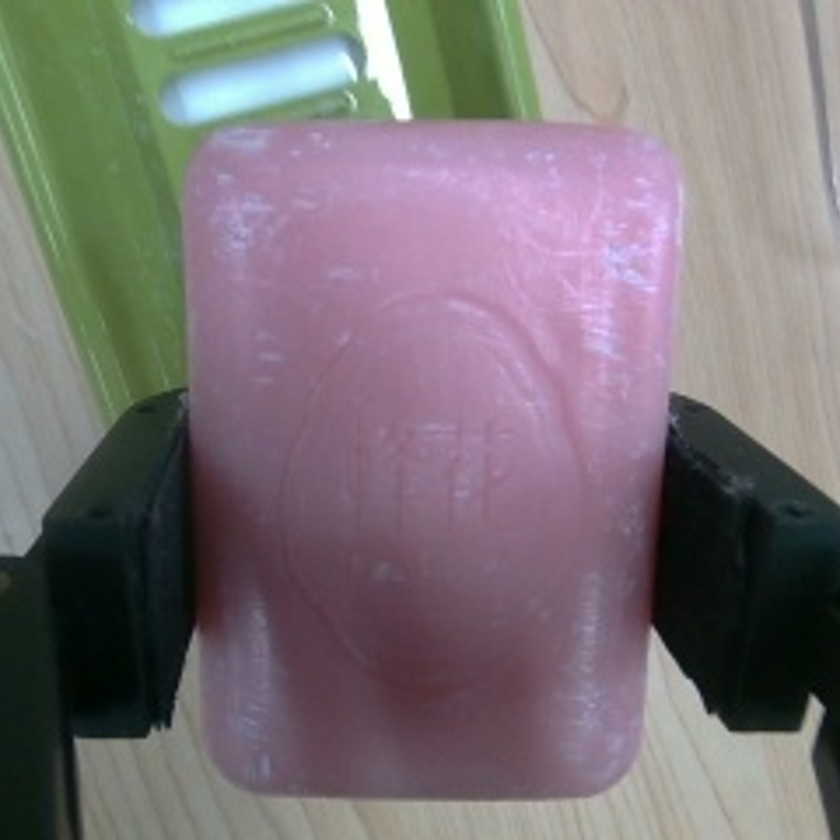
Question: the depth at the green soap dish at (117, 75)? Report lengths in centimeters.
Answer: 14.9 centimeters

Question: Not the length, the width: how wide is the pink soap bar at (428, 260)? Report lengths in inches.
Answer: 2.0 inches

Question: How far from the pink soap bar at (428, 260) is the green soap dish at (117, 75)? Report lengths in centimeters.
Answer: 10.8 centimeters

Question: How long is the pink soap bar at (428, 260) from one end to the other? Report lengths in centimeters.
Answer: 7.2 centimeters

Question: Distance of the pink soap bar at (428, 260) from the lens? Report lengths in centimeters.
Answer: 7.3 centimeters

